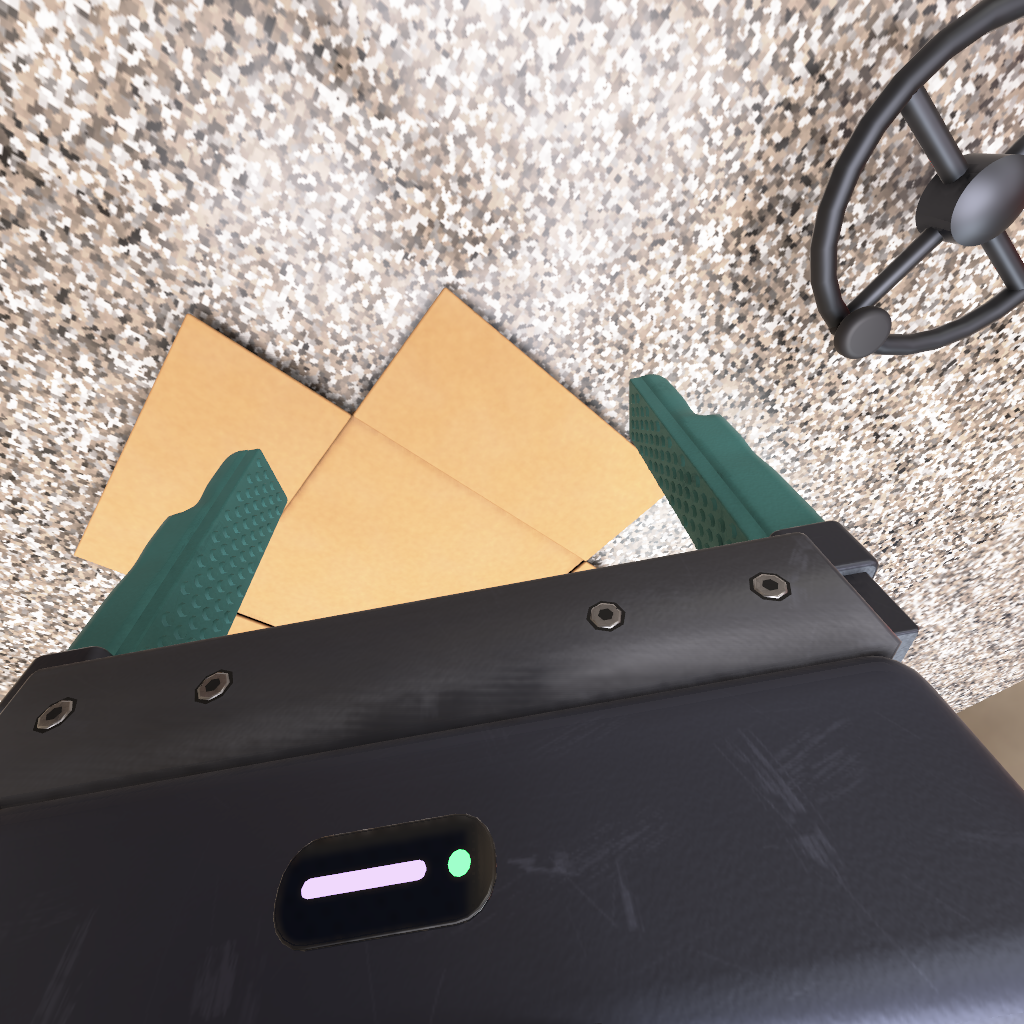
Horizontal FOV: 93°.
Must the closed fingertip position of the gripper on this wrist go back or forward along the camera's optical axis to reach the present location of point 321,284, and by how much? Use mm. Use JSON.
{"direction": "forward", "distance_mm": 123}

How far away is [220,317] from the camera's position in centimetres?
27.8

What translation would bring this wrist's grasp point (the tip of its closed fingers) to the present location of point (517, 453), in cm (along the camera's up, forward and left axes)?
(1.9, 19.0, -2.3)

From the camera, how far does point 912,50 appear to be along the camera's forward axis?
0.776ft

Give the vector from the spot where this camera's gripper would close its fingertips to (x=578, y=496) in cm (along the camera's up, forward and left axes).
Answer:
(-1.0, 21.8, -6.9)

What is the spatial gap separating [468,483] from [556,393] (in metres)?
0.090

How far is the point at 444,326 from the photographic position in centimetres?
28.3

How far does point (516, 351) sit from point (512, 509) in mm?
121

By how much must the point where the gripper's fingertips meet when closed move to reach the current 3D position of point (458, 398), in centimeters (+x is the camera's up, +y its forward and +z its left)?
(5.1, 16.0, 1.5)

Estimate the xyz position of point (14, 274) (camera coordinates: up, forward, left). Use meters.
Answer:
(0.125, 0.255, 0.262)

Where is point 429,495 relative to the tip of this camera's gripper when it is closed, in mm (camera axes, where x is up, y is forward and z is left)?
(-10, 207, 42)

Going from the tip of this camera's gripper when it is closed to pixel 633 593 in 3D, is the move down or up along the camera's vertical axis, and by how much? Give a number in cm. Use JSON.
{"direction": "down", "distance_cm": 3.2}

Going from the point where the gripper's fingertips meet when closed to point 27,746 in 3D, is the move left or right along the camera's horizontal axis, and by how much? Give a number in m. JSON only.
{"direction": "left", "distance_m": 0.040}

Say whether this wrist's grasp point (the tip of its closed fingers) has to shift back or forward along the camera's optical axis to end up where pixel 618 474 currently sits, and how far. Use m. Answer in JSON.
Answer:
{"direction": "forward", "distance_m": 0.210}

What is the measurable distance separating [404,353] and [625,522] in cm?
21.1

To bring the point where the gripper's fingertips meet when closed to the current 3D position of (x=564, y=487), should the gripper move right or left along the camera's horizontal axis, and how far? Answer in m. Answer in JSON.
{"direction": "right", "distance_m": 0.058}

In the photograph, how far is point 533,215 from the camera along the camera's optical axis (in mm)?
263

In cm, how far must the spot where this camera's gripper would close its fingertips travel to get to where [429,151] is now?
18.3

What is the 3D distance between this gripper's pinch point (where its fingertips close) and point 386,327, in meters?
0.175

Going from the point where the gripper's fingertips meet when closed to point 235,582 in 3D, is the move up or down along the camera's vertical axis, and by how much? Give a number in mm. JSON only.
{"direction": "down", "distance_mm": 39}
